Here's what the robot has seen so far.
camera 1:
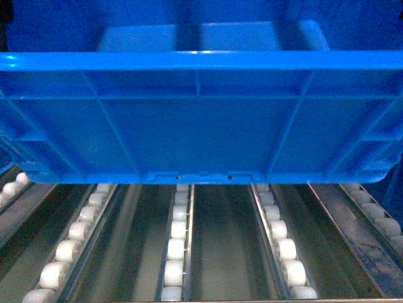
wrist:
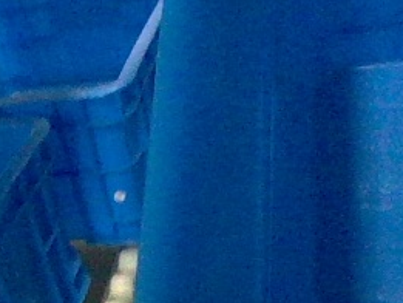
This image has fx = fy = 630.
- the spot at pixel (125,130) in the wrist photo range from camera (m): 0.543
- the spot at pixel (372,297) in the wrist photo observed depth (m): 0.238
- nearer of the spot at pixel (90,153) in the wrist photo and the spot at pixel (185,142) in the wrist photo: spot at pixel (185,142) in the wrist photo
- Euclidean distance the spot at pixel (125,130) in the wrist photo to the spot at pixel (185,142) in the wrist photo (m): 0.451
